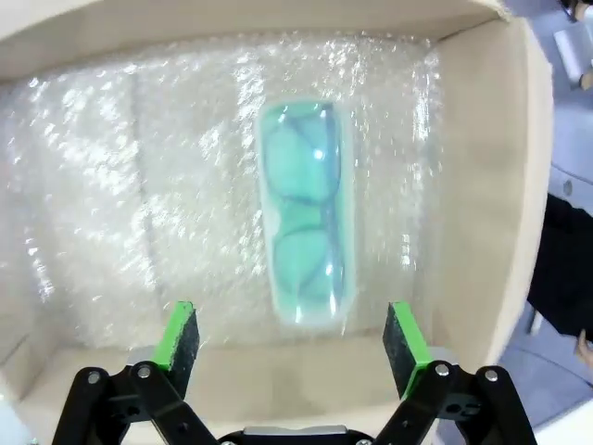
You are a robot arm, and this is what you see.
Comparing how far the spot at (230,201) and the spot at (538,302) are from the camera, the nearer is the spot at (230,201).
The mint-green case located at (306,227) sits 8.7 inches from the camera.
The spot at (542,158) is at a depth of 7.5 inches.
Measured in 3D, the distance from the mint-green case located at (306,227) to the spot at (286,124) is 2.7 inches.
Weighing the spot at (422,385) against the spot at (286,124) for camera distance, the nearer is the spot at (422,385).
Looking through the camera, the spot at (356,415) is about 7.9 inches away.
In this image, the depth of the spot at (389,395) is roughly 8.4 inches.
